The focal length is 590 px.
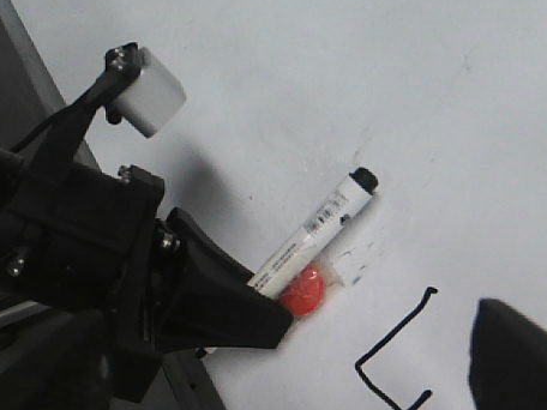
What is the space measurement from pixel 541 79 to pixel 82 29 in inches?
15.77

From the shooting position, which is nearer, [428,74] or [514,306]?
[514,306]

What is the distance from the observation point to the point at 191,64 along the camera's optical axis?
41.9cm

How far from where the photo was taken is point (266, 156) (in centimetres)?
35.2

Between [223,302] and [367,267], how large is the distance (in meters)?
0.073

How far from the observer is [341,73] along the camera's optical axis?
0.334 m

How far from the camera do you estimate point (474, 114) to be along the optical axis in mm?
278

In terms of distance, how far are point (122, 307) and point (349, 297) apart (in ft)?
0.379

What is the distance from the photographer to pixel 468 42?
290 mm

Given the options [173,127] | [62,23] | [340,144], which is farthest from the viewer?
[62,23]

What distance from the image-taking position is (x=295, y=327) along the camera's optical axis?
307 millimetres

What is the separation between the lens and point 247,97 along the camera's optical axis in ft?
1.232

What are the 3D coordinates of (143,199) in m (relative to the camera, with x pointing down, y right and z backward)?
(-0.002, -0.058, -0.265)

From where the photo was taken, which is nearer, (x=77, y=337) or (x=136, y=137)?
(x=77, y=337)

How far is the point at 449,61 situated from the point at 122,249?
0.600 ft

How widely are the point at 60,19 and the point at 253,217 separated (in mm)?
327

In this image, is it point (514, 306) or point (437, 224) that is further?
point (437, 224)

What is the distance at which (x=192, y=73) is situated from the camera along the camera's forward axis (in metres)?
0.415

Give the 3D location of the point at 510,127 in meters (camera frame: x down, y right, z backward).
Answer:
(-0.035, 0.109, -0.266)

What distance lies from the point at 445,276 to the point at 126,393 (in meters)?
0.145

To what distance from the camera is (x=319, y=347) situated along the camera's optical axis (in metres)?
0.296

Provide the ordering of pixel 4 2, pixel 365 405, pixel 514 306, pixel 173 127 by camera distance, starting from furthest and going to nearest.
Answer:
pixel 4 2
pixel 173 127
pixel 365 405
pixel 514 306

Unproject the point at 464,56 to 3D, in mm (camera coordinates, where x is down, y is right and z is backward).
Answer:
(-74, 96, -289)
